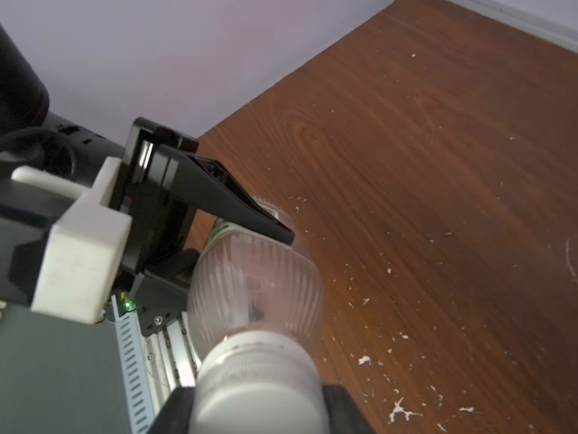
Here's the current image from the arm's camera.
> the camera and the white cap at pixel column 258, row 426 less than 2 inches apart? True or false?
False
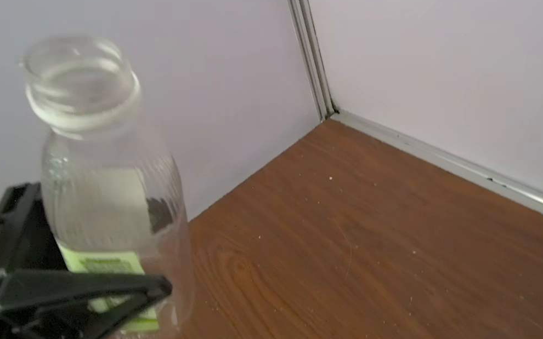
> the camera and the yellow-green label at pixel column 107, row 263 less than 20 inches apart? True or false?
True
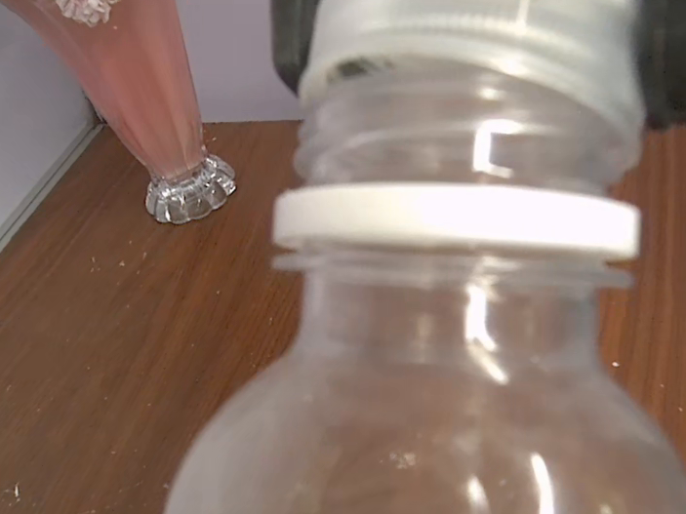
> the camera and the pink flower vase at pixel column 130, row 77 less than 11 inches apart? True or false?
False
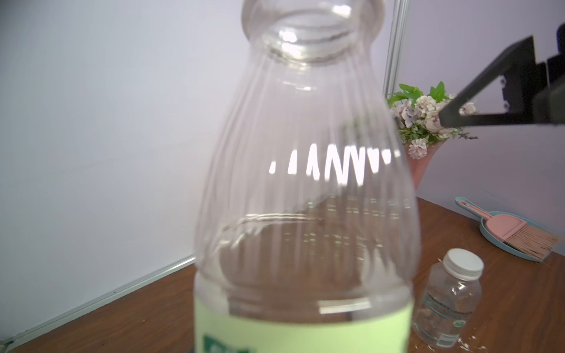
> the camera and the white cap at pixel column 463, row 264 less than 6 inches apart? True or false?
False
